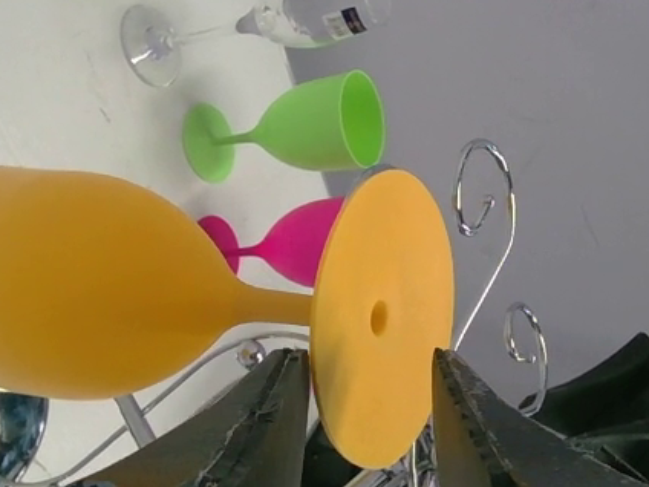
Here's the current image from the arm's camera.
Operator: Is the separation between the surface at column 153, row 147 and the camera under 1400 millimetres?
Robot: yes
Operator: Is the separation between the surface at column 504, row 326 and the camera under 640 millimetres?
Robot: no
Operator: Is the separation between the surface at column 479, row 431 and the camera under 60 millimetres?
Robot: no
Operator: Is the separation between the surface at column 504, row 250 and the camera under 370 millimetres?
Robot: no
